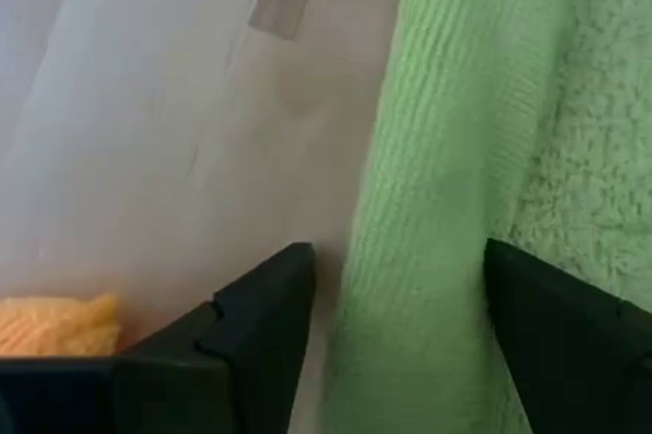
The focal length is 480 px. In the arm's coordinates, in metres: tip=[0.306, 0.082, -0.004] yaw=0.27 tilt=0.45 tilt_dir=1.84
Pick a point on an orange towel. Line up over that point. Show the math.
Orange towel: at (12, 326)
Where the gripper would land: (400, 261)
Offset right in the picture ≈ -0.078 m
Offset up in the picture ≈ -0.011 m
Picture right, in the arm's axes = (cos(yaw), sin(yaw)) = (cos(0.27), sin(0.27)) = (0.964, 0.267)
Picture up, in the arm's axes = (-sin(yaw), cos(yaw)) = (-0.267, 0.964)
Move = offset right × picture right + offset up × picture up = -0.078 × (0.964, 0.267) + (-0.011) × (-0.267, 0.964) = (-0.072, -0.031) m
Target = tip + move = (0.306, 0.082) + (-0.072, -0.031) = (0.234, 0.051) m
Distance to move = √((-0.072)² + (-0.031)²) = 0.078 m
Lined up before the move (within 0.02 m)? 0.078 ≥ 0.02, so no
